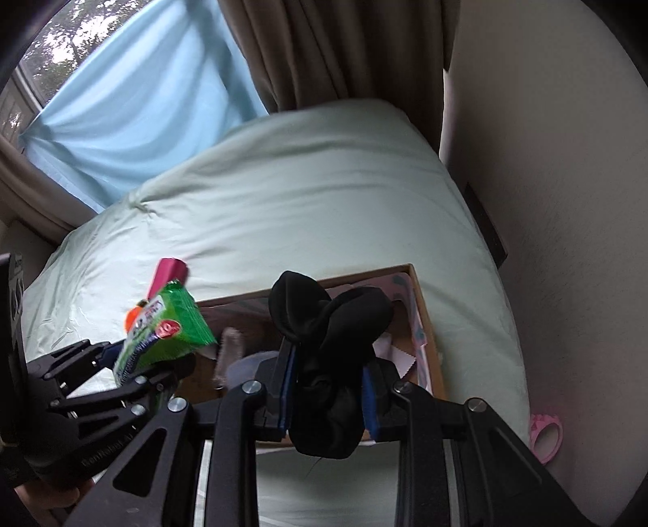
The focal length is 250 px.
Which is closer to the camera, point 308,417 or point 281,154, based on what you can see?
point 308,417

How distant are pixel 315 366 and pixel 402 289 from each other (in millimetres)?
209

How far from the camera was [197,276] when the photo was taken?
445mm

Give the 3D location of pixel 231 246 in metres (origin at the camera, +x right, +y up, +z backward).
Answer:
(-0.180, 0.058, -0.450)

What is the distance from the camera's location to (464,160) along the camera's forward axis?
0.578m

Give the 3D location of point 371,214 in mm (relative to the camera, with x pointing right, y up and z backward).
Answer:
(79, 105, -405)

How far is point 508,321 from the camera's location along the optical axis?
276 mm

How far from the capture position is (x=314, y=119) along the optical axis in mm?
506

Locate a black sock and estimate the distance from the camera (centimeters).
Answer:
[332,345], 10.1 centimeters

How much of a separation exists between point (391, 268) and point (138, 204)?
2.561 feet

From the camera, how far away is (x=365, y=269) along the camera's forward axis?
1.207 ft

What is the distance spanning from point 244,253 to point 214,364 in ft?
0.661

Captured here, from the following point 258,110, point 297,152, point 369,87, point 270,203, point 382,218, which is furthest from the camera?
point 258,110

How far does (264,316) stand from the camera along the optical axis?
1.095 ft

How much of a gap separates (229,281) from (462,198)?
1.455ft

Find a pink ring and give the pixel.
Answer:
(547,436)

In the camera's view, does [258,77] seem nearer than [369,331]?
No

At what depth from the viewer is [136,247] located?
0.547 m

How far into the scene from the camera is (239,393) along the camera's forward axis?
0.073 m

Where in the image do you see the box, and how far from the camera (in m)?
(421, 308), 0.226 m
